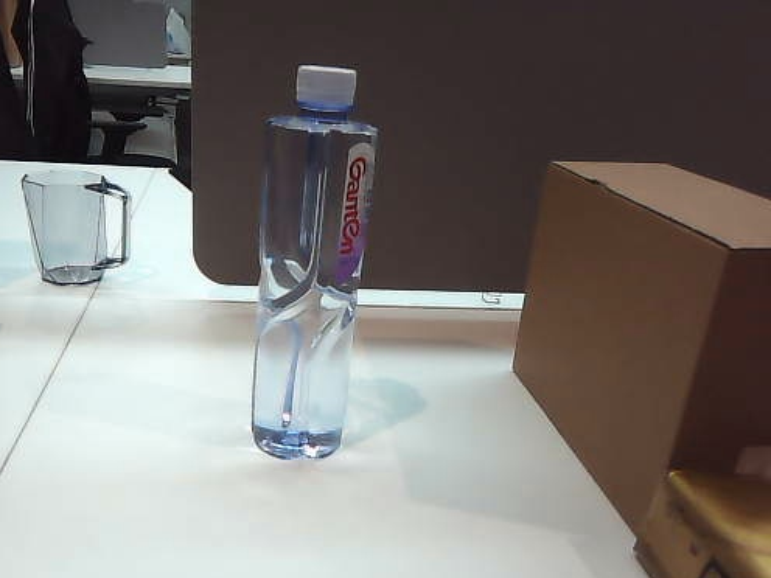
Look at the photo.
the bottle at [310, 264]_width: 0.06 meters
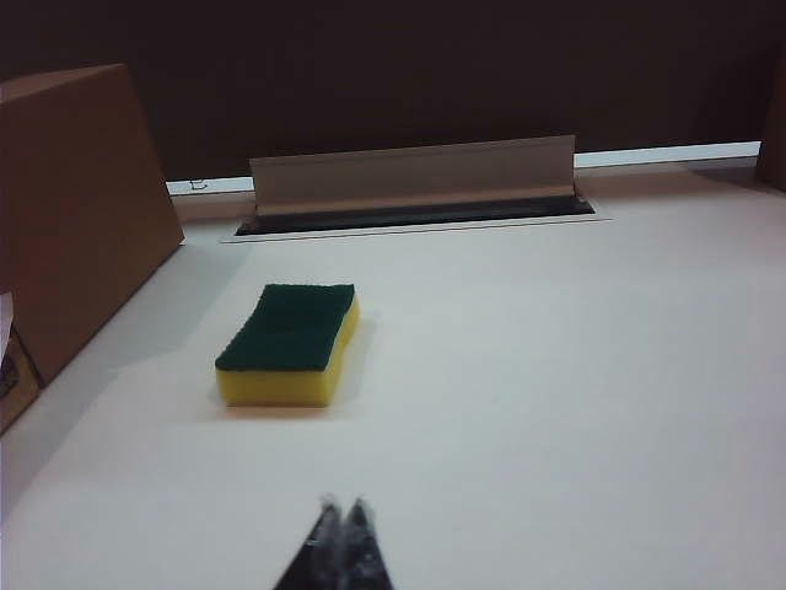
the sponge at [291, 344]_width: 0.08 meters
